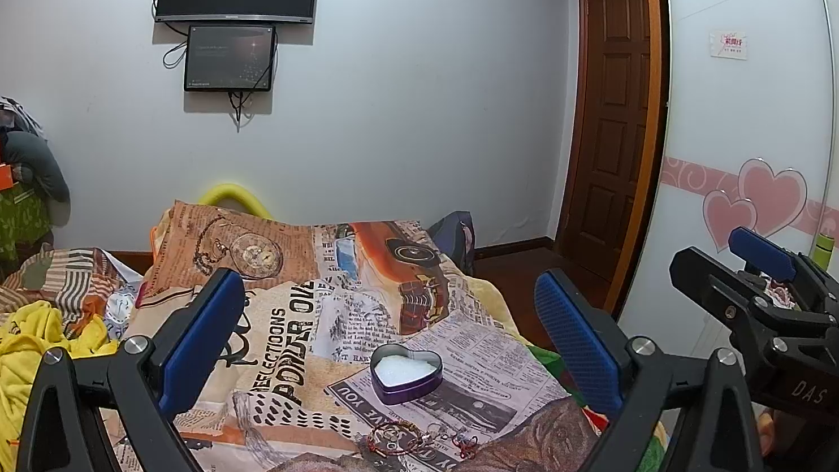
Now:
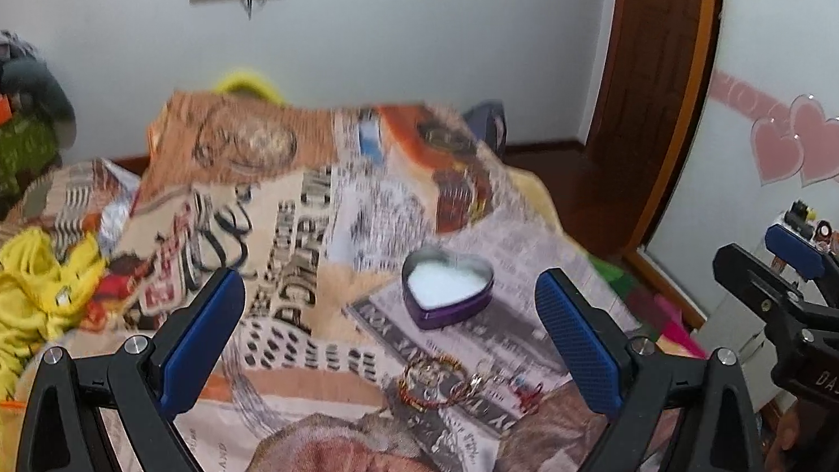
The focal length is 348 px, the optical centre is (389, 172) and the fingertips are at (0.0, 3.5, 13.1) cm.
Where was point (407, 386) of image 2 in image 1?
[374, 441]
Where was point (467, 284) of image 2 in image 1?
[422, 370]
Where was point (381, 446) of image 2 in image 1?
out of view
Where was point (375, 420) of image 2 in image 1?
[349, 459]
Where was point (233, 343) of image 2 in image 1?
[244, 405]
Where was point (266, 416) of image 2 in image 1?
[271, 454]
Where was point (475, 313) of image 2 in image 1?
[427, 392]
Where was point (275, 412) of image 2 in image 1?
[277, 452]
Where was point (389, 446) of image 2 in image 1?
out of view
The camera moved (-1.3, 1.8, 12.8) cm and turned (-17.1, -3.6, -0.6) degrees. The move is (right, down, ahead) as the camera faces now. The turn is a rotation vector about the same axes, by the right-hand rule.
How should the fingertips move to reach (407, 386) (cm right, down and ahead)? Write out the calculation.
In image 1: (374, 441)
Lens distortion: too large to triangulate
Depth ≈ 25.8 cm
Right of the camera ≈ 1.6 cm
Down from the camera ≈ 18.4 cm
From the fingertips = (right, down, depth) − fingertips = (1.6, 18.4, 25.8) − (0.0, 3.5, 13.1) = (1.6, 14.9, 12.7) cm
Between the fingers? no
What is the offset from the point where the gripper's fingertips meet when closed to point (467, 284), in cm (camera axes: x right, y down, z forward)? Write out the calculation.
In image 1: (422, 370)
Lens distortion: too large to triangulate
Depth ≈ 35.8 cm
Right of the camera ≈ 8.5 cm
Down from the camera ≈ 12.1 cm
From the fingertips = (right, down, depth) − fingertips = (8.5, 12.1, 35.8) − (0.0, 3.5, 13.1) = (8.5, 8.6, 22.7) cm
Between the fingers? no
